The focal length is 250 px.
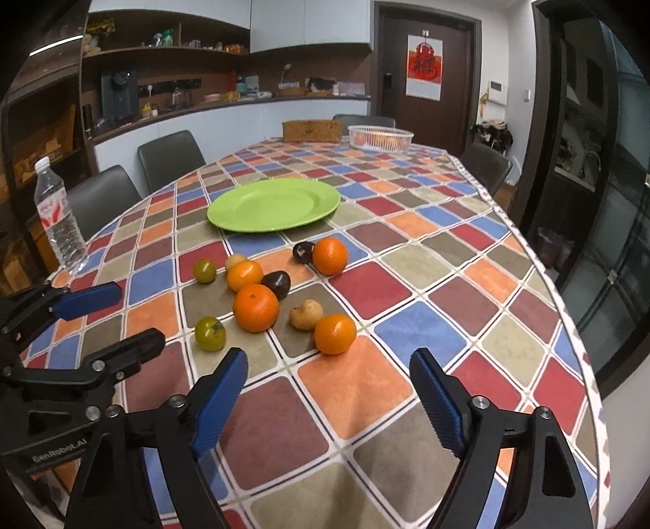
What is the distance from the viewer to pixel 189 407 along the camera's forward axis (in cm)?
6.9

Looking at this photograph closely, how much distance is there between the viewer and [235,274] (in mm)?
234

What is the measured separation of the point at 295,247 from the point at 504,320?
0.249 metres

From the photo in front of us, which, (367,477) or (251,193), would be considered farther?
(251,193)

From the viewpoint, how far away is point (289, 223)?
33.0 centimetres

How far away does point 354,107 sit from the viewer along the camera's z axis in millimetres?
1657

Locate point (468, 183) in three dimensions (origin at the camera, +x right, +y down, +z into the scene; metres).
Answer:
(0.397, -0.276, 0.595)

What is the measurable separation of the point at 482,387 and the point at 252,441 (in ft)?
0.598

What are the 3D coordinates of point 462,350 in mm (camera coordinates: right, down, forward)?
(119, 63, 196)

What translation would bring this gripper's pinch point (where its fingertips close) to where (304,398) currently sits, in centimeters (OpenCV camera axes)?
(-1.9, 4.8, 3.8)

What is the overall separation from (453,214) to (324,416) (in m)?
0.412

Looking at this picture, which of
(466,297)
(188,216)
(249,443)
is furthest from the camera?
(188,216)

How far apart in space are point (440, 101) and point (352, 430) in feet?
8.597

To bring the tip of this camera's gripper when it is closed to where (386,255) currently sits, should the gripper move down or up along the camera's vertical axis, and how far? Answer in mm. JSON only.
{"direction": "up", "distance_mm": 67}

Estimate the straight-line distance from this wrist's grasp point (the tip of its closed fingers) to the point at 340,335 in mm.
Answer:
57

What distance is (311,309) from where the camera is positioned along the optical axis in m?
0.204

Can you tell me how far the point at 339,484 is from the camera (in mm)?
118

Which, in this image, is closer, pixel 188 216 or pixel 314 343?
pixel 314 343

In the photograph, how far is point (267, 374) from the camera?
180 mm

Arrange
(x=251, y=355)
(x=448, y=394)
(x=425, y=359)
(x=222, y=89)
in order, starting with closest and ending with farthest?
(x=448, y=394) → (x=425, y=359) → (x=251, y=355) → (x=222, y=89)

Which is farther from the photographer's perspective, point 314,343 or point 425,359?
point 314,343

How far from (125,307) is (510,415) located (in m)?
0.349

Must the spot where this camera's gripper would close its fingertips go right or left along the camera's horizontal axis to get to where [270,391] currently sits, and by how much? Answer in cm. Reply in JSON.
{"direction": "left", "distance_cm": 4.4}

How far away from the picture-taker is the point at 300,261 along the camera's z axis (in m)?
0.282

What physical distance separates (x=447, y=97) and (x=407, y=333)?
2544 millimetres

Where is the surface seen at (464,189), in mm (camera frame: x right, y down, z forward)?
(350, -234, 547)

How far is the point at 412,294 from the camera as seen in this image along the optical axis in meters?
0.251
